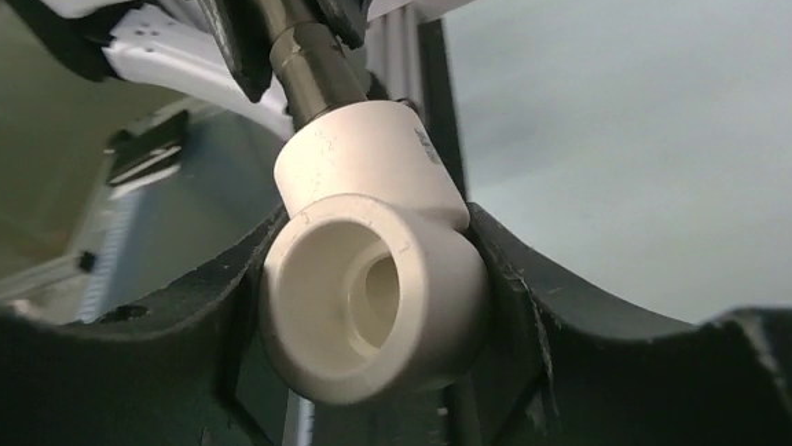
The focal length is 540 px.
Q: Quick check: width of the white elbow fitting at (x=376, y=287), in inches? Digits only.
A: 1.5
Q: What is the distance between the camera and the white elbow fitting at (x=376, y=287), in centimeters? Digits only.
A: 10.6
